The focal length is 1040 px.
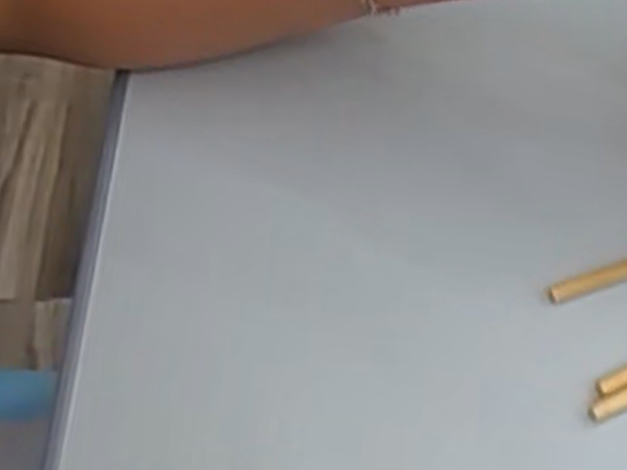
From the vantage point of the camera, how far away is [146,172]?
334mm

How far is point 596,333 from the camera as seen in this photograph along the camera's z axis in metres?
0.293

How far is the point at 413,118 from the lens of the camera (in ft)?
1.099

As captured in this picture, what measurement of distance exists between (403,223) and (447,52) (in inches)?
2.60

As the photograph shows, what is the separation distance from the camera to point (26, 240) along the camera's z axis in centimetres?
103.4

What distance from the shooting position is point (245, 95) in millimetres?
346

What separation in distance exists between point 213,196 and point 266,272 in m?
0.030

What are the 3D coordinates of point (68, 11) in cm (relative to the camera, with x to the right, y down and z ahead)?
(-7.0, -6.7, 32.6)

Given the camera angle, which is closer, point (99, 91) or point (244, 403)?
point (244, 403)

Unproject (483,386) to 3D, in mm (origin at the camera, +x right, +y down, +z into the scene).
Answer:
(48, 43, 293)

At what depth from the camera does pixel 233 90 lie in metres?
0.347

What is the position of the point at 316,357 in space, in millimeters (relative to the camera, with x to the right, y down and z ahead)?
(2, 35, 303)

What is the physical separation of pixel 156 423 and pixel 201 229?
59mm

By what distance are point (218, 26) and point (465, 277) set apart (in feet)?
0.344

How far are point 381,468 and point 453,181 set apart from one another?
0.091 m

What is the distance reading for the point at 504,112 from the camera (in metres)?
0.331

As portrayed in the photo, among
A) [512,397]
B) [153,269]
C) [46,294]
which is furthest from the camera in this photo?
[46,294]

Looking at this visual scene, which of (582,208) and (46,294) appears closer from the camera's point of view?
(582,208)

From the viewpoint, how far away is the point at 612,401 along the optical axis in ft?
0.929

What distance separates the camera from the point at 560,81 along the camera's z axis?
33.4 centimetres

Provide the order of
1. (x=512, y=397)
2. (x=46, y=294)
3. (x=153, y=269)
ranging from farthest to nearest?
(x=46, y=294) → (x=153, y=269) → (x=512, y=397)

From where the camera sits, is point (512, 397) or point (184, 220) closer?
point (512, 397)
